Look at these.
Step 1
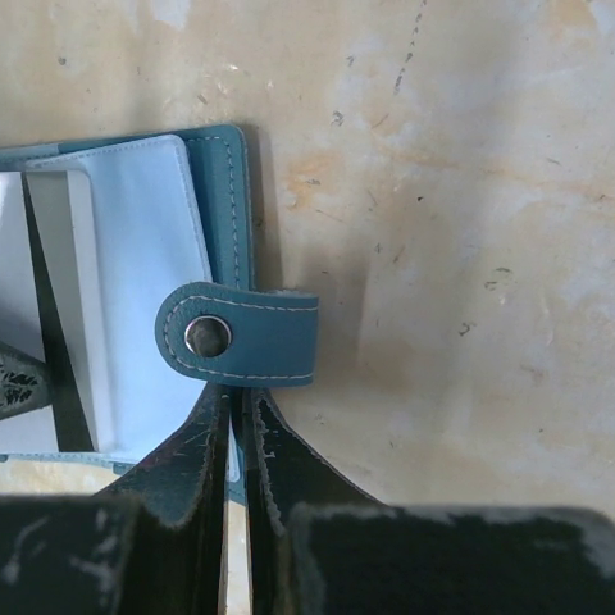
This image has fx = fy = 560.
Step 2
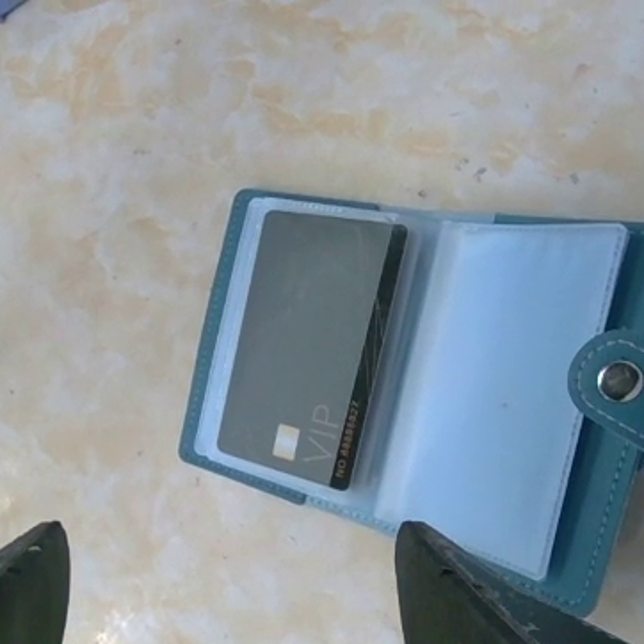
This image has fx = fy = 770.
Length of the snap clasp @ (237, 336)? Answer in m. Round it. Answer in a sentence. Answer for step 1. The physical length of the snap clasp @ (237, 336) comes to roughly 0.03 metres.
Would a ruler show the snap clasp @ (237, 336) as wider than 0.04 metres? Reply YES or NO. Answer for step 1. NO
